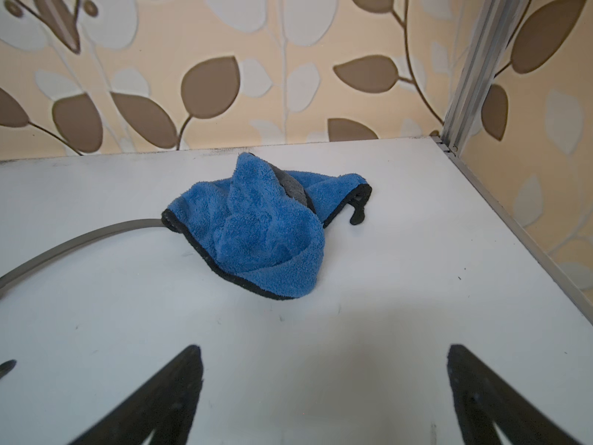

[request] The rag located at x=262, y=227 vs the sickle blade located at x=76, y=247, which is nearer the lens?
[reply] Going with the rag.
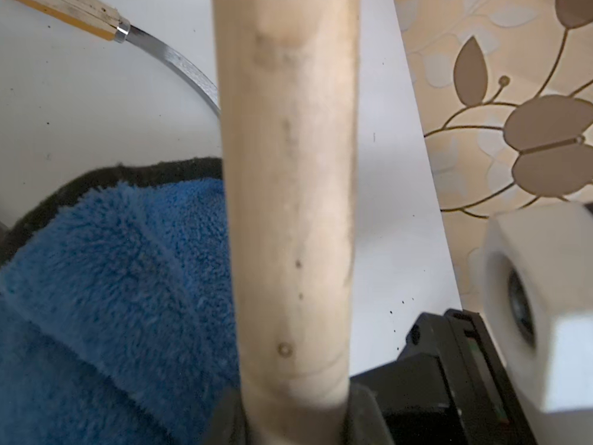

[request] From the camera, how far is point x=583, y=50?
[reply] Its depth is about 57.7 cm.
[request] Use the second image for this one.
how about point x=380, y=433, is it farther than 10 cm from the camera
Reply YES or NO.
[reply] NO
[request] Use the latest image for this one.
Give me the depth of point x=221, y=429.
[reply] Roughly 7.4 cm from the viewpoint.
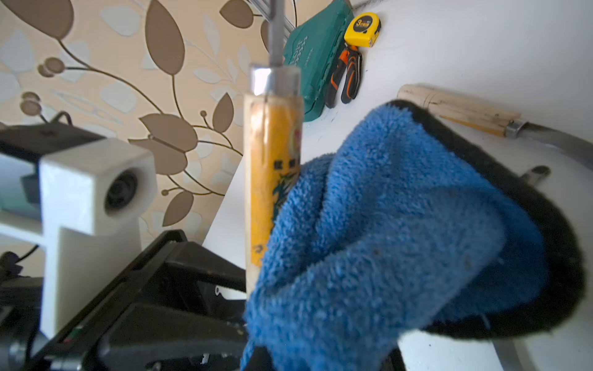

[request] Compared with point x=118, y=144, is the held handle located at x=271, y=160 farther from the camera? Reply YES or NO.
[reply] NO
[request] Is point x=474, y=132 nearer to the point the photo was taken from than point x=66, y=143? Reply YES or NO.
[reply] NO
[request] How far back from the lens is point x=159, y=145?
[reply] I'd estimate 55.9 cm.
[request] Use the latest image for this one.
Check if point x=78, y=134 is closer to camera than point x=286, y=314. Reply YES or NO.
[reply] NO
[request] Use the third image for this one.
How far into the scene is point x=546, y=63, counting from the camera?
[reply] Point x=546, y=63 sits about 19.8 cm away.
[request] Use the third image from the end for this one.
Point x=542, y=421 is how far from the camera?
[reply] It's roughly 5.7 cm from the lens.
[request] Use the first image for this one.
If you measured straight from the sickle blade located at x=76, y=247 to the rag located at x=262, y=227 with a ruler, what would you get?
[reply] About 21.8 cm apart.
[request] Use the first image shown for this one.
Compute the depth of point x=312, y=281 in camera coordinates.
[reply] Maybe 23.7 cm.
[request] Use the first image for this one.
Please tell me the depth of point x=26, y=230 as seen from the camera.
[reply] It's roughly 33.4 cm from the lens.
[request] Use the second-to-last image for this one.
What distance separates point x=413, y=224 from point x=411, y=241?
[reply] About 2.6 cm apart.
